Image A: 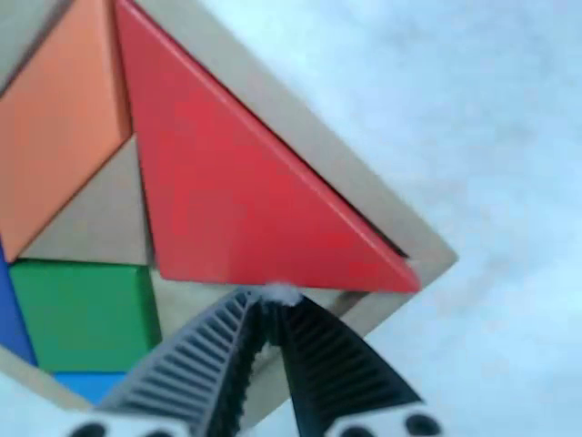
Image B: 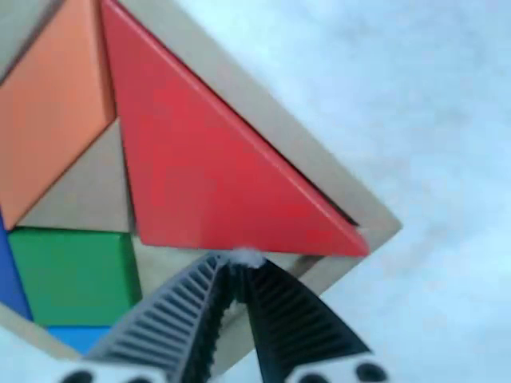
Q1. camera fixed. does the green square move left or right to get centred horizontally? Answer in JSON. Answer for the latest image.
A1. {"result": "right"}

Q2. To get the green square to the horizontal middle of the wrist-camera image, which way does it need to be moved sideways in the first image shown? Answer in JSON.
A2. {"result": "right"}

